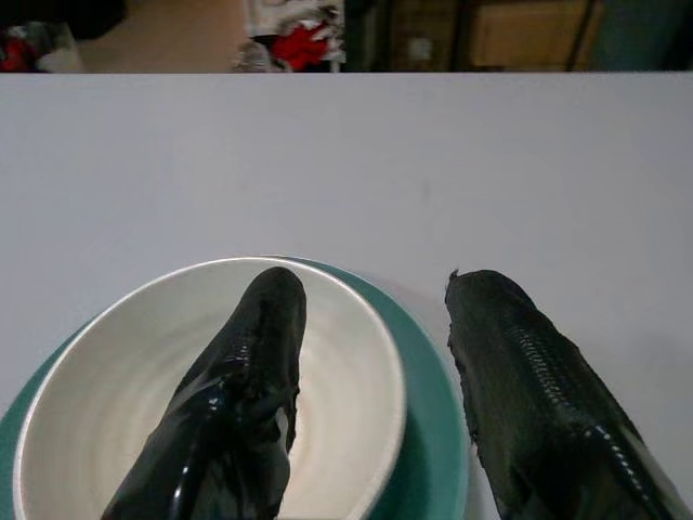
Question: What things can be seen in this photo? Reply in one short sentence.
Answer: A white bowl, a teal dish, two black gripper fingers and a pale tabletop are in view, with some red and white items in the background.

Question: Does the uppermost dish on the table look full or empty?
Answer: It looks empty

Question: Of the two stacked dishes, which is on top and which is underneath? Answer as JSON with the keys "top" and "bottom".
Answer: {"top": "white bowl", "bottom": "teal dish"}

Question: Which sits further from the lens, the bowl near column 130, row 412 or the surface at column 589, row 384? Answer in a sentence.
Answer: Measured from the camera, the farther of the surface at column 589, row 384 and the bowl near column 130, row 412 is the bowl near column 130, row 412.

